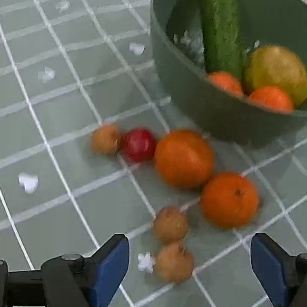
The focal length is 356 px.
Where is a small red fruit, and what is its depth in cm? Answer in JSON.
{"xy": [138, 145], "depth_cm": 26.7}
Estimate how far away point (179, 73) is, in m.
0.256
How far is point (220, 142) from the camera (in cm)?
31.3
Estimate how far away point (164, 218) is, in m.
0.244
